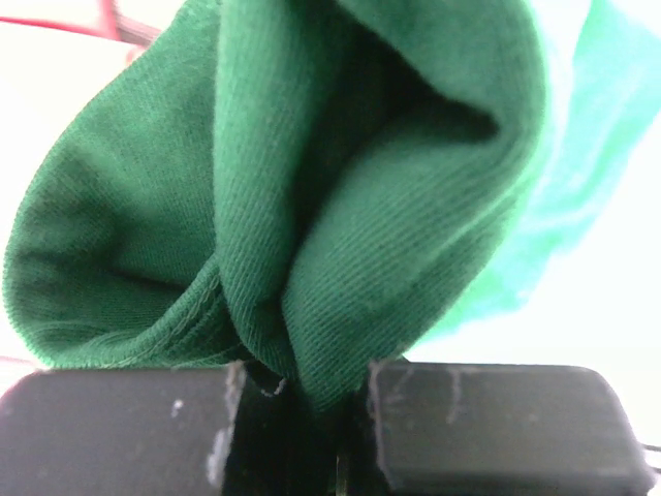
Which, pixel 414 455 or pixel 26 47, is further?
pixel 26 47

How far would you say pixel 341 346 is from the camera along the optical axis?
92 millimetres

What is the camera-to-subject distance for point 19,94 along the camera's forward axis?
0.16 meters

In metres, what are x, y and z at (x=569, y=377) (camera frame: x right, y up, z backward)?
(0.020, -0.011, -0.034)

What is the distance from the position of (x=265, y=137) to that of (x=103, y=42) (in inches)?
4.78

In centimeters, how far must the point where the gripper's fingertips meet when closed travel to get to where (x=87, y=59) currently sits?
13.4

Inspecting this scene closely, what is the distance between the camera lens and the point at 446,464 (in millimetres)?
30

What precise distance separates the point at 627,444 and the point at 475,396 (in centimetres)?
1.1

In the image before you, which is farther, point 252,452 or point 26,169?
point 26,169

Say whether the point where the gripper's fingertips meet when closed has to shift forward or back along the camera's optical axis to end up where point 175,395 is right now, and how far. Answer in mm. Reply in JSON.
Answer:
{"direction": "back", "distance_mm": 117}

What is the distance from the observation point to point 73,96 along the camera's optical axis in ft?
0.54

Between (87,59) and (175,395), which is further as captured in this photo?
(87,59)

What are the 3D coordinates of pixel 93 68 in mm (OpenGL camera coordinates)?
(-96, 73, -162)

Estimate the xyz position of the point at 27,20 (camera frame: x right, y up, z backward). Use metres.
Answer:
(-0.117, 0.089, -0.155)

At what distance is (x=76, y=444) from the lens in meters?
0.03

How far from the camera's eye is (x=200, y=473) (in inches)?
1.14

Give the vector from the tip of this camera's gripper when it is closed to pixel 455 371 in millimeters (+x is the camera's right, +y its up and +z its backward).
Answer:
(14, 8, 115)

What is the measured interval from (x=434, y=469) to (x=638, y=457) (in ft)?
0.05

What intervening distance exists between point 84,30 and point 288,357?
162 mm

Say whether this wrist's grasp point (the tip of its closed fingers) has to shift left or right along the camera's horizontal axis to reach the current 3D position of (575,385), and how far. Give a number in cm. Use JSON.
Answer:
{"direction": "right", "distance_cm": 2.4}

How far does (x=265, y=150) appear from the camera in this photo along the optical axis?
9.1 cm

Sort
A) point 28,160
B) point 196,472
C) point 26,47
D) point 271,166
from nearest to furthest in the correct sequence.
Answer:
point 196,472, point 271,166, point 26,47, point 28,160

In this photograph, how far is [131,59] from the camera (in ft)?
0.55

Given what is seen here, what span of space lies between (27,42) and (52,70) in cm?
1.2

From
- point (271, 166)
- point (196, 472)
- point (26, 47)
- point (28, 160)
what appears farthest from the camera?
point (28, 160)

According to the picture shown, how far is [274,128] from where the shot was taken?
0.295 feet
